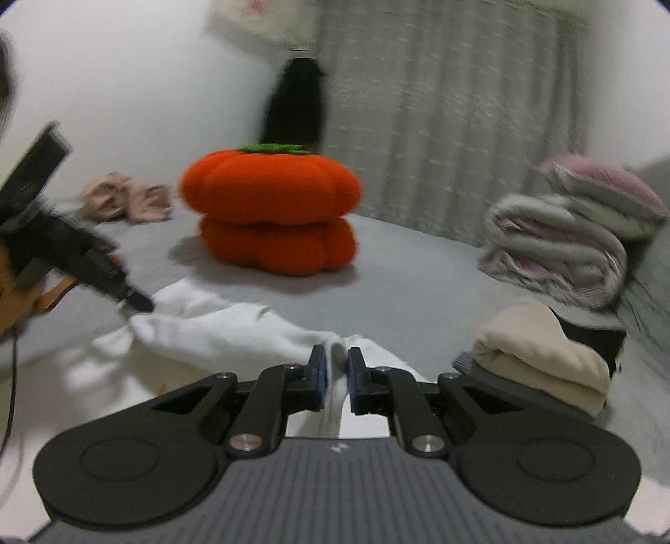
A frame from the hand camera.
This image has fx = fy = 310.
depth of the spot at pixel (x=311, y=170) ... 45 centimetres
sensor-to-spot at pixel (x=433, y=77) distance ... 186 centimetres
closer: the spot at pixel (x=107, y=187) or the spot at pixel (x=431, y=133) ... the spot at pixel (x=107, y=187)
